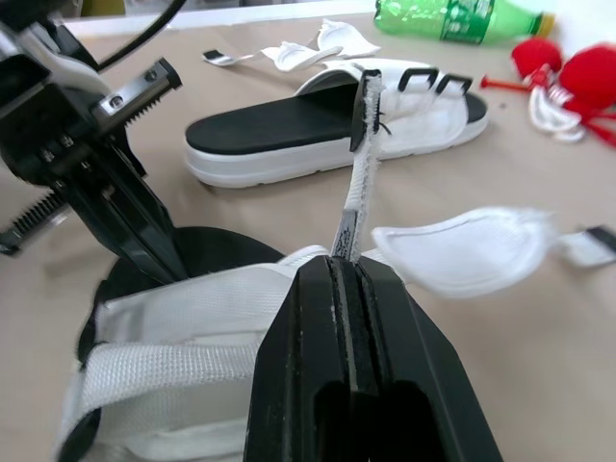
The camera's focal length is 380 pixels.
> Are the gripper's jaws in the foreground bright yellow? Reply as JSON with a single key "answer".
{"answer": "no"}
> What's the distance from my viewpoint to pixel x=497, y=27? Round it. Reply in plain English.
The camera is 22 in from pixel x=497, y=27.
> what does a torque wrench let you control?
How tightly a fastener is turned.
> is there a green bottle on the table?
Yes, at the top, lying on its side.
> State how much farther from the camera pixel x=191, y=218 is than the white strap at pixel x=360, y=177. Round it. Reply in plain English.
Something like 6 in.
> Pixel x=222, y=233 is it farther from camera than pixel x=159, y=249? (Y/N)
Y
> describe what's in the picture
A dark gripper holds the end of a white strap over a tan table, with a second robot arm at left and black-and-white sandals, a bottle and some fuzzy red items around.
